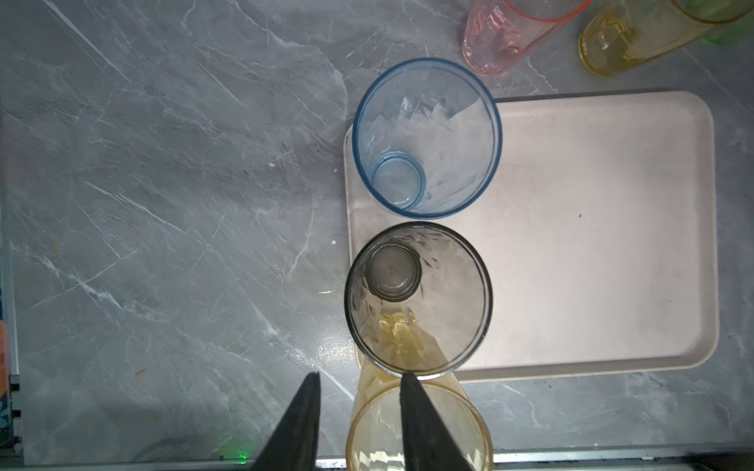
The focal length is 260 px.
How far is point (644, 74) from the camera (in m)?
0.284
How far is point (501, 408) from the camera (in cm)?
29.3
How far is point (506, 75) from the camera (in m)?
0.286
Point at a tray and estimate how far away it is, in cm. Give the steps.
Position in the image: (587, 226)
Opposite edges: (570, 98), (587, 374)
Size in the image = √((587 − 570)² + (374 − 98)²) = 277 px
True size ≈ 27.9 cm
Depth = focal length × true size ÷ size in the image = 260 × 27.9 ÷ 277 = 26.2 cm
